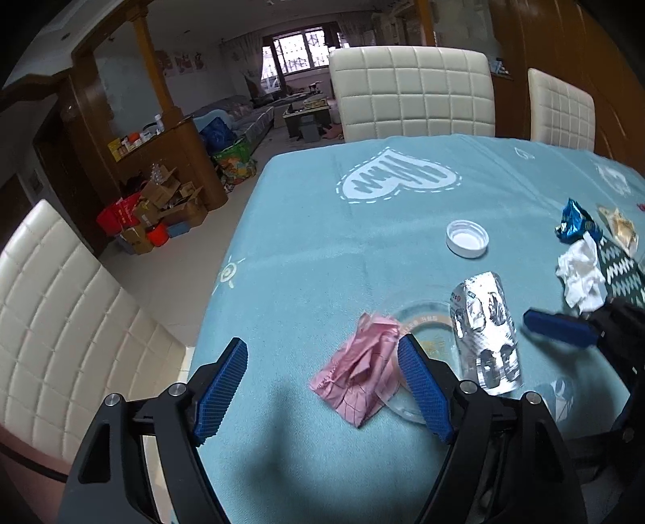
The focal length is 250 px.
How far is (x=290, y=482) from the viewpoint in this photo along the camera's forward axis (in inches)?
4.10

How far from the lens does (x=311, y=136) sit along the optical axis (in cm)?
266.9

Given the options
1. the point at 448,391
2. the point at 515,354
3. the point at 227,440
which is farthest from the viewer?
the point at 227,440

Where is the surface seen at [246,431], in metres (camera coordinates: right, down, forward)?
(-0.049, 0.101, 0.130)

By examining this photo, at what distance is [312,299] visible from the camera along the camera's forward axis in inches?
7.54

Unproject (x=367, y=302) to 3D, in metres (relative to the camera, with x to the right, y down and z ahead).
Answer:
(0.033, 0.021, 0.179)

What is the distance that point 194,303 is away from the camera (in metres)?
1.303

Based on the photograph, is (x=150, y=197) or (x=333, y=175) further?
(x=150, y=197)

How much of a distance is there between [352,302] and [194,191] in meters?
2.096

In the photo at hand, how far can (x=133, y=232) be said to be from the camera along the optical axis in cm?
170.1

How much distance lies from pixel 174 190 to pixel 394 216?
2.061 meters

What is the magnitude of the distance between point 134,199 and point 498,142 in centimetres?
233.5

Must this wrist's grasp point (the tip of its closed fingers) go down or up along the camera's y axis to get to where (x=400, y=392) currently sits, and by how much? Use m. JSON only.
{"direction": "down", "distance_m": 0.036}

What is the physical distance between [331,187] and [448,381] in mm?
274

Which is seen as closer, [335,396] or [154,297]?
[335,396]

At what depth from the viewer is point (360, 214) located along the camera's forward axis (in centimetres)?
25.2

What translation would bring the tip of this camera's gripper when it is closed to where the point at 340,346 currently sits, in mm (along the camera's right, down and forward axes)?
(12, 14, 30)

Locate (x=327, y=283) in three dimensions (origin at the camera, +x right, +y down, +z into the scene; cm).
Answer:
(0.4, 0.7, 20.0)

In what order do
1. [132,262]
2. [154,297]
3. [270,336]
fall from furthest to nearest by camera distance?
[132,262], [154,297], [270,336]

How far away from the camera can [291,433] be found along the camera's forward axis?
0.126 m

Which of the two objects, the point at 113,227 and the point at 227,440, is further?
the point at 113,227

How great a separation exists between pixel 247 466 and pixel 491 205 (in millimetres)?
326

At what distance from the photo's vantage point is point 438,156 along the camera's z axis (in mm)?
320

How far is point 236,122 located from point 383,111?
3516 mm

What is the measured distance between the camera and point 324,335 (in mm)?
169

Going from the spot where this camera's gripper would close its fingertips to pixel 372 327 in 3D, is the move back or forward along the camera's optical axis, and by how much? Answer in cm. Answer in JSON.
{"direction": "back", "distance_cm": 2.2}

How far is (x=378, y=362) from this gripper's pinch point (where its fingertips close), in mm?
37
